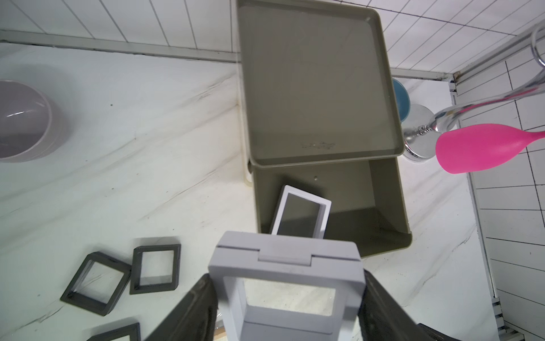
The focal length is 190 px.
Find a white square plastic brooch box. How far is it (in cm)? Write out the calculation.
Position in the image: (315, 262)
Opposite edges: (214, 286), (365, 286)
Apparent size = 365 - 214 = 151 px
Real size: about 6.3 cm
Distance from the camera = focal length * real size / apparent size = 190 * 6.3 / 151 = 7.9 cm
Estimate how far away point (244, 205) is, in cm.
39.2
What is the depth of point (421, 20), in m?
0.412
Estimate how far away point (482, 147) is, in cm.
31.7
